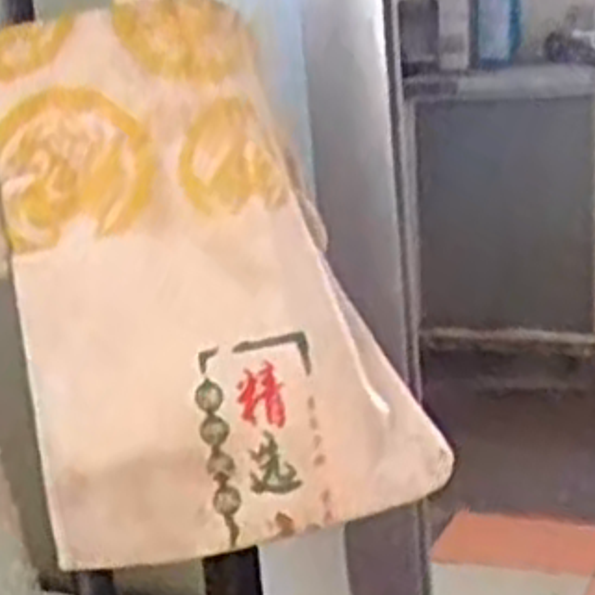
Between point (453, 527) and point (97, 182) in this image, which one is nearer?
point (97, 182)

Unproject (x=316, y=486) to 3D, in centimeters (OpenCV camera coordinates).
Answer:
(0.8, 8.7, 57.5)

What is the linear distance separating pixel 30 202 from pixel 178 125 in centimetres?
7.1

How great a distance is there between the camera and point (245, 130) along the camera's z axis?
0.559 metres

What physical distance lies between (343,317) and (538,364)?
93.77 inches

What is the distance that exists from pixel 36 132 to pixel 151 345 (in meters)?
0.103

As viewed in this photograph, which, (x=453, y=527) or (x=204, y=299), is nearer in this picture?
(x=204, y=299)

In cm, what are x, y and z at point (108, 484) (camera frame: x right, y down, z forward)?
(-8.4, 8.3, 55.8)

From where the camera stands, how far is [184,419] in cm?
56.4

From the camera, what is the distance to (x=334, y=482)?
0.579 meters

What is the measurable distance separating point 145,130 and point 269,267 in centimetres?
8.1

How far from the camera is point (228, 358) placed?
0.563m

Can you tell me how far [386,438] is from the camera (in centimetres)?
60.9

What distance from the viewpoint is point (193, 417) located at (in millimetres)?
564

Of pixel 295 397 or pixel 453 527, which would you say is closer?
pixel 295 397

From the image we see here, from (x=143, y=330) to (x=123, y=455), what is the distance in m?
0.056

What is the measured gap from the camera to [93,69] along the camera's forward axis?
0.543 meters

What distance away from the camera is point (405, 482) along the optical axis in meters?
0.607

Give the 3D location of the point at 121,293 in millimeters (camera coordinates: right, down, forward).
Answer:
(-77, -1, 559)

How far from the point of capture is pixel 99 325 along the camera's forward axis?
1.838 feet
